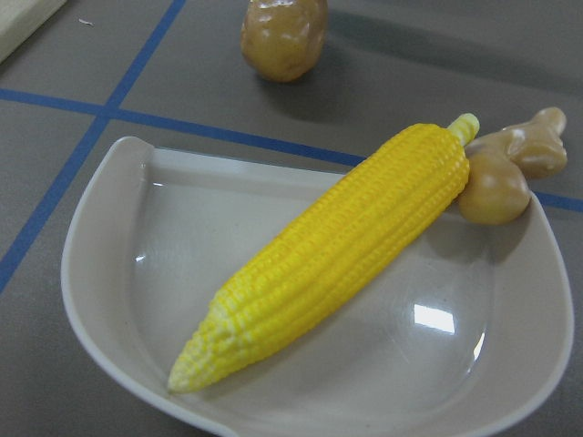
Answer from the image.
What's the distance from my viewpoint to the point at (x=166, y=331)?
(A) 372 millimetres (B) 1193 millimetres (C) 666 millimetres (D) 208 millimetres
D
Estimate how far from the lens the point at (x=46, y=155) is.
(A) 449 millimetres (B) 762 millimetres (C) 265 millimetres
C
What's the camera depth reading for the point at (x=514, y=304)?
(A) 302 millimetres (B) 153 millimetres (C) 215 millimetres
C
